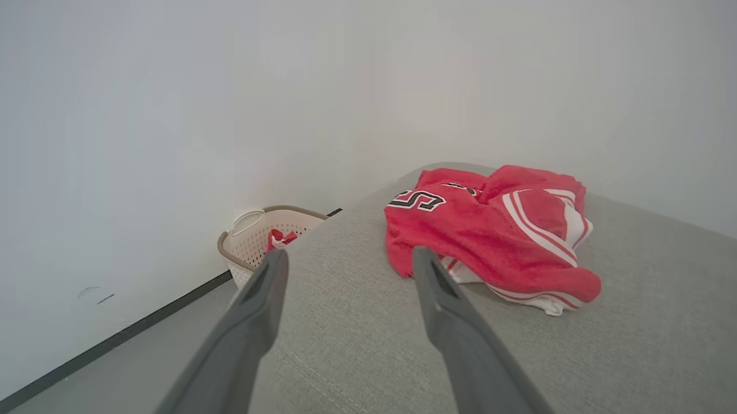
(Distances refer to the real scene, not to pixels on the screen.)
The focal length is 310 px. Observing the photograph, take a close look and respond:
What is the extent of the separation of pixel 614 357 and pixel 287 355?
24.0 cm

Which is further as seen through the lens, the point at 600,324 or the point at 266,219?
the point at 266,219

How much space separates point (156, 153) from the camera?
591mm

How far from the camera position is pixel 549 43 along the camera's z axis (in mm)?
561

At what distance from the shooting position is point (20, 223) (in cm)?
47.0

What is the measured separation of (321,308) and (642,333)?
250 millimetres

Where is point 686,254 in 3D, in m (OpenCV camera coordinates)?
(0.308, 0.046, 0.301)

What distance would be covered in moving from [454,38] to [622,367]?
62.2cm

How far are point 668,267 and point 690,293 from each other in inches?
1.29

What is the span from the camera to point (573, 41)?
0.54 metres

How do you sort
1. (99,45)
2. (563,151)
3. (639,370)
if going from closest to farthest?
(639,370) < (99,45) < (563,151)

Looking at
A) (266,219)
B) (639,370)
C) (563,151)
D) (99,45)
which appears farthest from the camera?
(266,219)

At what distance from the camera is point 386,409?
0.21 m

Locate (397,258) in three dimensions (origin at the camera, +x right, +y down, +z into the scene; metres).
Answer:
(0.028, 0.049, 0.301)

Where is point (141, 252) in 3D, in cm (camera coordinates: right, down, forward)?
(-48.6, 9.9, 64.2)

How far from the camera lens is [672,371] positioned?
0.21 meters

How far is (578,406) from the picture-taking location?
0.660ft

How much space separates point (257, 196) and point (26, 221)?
440mm

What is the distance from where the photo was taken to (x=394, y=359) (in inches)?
9.27

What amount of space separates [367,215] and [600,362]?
0.25 meters

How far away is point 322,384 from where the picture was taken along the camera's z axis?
0.736ft

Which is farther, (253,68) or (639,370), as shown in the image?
(253,68)
